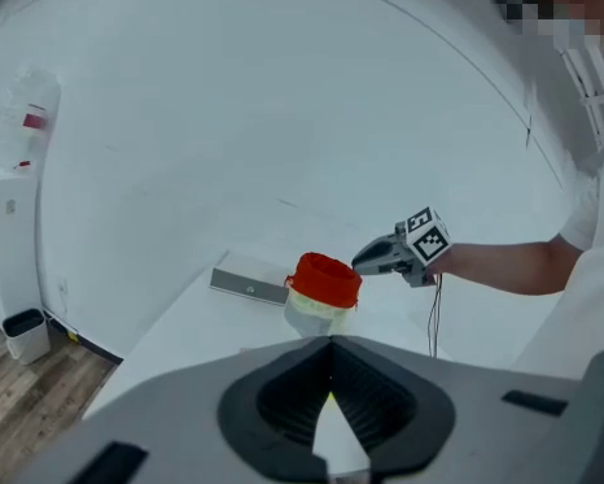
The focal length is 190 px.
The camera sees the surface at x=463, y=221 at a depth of 737 mm.
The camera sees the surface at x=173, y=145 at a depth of 611 mm.
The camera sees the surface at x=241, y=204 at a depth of 670 mm.
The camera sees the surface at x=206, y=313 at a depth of 452 mm.
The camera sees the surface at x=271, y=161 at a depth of 646 mm.
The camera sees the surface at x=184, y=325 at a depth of 384 mm.
